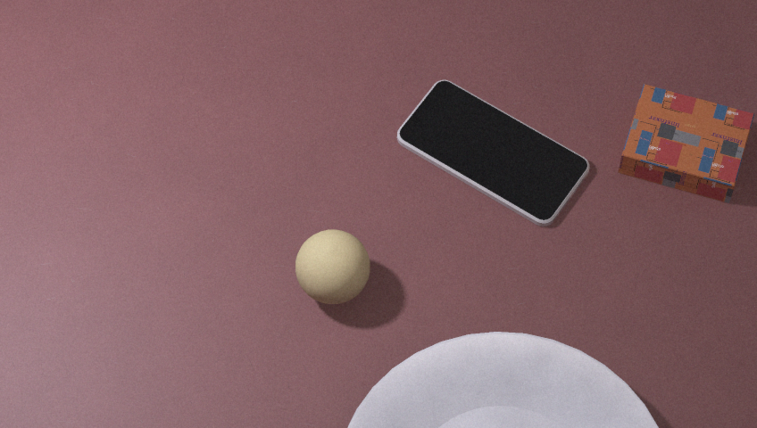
Query: What is the distance between the camera and the phone at (494, 152)? No need to be exact. Answer in a sentence.
Result: In camera coordinates, the phone at (494, 152) has a depth of 5 feet.
Query: what depth is the box at (686, 143) at
No need to be exact. Answer in a sentence.
Result: From the lens, the box at (686, 143) is about 5 feet away.
Query: How much distance separates the camera from the ball at (332, 267)? No need to be exact. Answer in a sentence.
Result: The z-distance from the camera to the ball at (332, 267) is 5 feet.
Query: is the camera less than 9 feet away from the spot at (39, 209)
Result: yes
Query: Estimate depth: the spot at (164, 91). No need to be exact. Answer in a sentence.
Result: Measured from the camera, the spot at (164, 91) is 5 feet away.
Query: How distant is the ball at (332, 267) from the box at (686, 143)? No need to be exact. Answer in a sentence.
Result: The actual distance between the box at (686, 143) and the ball at (332, 267) is close to 1 foot.
